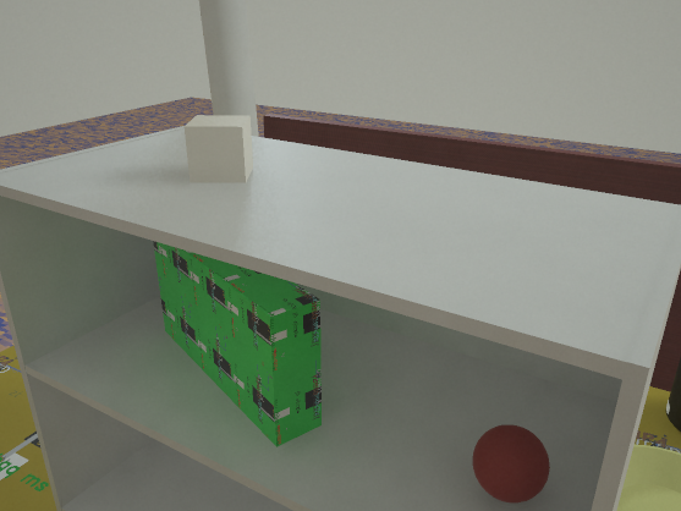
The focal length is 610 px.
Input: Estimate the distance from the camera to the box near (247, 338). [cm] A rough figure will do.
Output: 38 cm
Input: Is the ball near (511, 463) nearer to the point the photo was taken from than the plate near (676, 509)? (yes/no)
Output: yes
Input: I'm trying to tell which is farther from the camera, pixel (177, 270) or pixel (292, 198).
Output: pixel (177, 270)
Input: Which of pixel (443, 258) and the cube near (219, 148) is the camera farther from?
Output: the cube near (219, 148)
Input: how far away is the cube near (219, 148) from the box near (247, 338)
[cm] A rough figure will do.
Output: 12 cm
